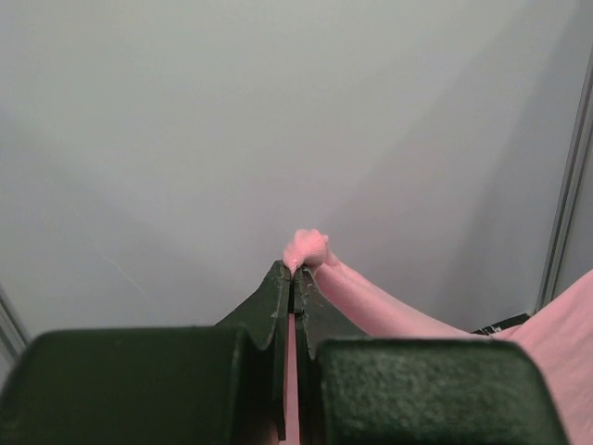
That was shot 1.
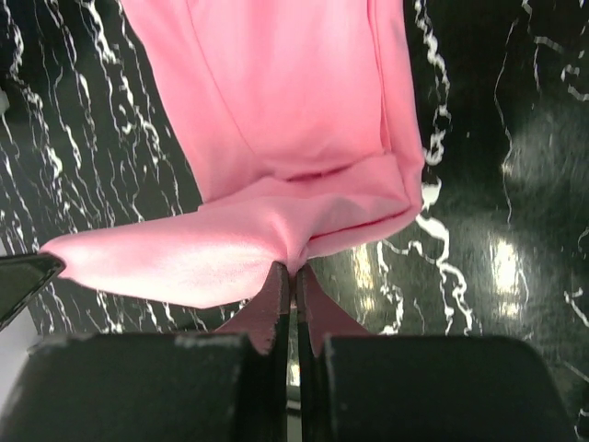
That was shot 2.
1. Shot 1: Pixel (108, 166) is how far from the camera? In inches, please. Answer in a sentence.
That's 22in.
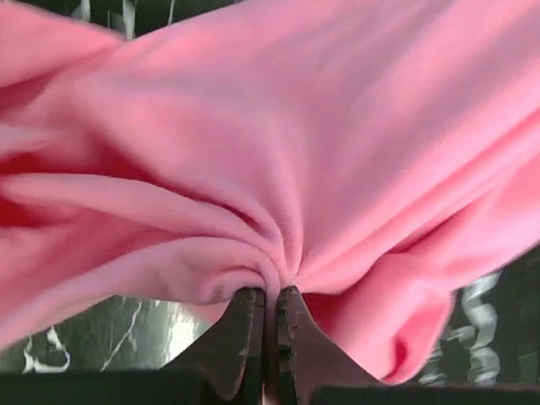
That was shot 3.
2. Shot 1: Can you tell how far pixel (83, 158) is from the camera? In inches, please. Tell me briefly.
Roughly 21in from the viewpoint.
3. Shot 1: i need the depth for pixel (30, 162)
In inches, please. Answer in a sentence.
It's roughly 20in from the lens.
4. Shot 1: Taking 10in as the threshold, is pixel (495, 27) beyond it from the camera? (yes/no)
yes
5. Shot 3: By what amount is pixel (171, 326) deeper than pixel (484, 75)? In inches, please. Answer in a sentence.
It's 2in deeper.
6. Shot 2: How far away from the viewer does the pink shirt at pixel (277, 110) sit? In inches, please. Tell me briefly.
12in, roughly.
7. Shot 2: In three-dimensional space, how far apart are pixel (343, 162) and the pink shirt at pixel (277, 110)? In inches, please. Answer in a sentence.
My estimate is 3in.
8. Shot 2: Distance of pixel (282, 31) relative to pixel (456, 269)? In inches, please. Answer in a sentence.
My estimate is 9in.
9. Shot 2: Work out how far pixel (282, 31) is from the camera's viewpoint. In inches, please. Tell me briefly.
Estimated at 11in.
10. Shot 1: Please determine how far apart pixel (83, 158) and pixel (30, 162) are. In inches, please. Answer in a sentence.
The distance is about 3in.
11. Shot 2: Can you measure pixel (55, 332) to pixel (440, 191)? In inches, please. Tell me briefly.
Roughly 27in in a straight line.
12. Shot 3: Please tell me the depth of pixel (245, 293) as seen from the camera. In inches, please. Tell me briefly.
Close to 5in.
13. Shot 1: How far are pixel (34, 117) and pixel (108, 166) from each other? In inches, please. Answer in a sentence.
It's about 4in.
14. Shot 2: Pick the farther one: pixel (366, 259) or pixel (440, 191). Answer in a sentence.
Pixel (366, 259) is the farther one.
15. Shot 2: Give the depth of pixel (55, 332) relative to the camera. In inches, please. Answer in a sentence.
That's 25in.
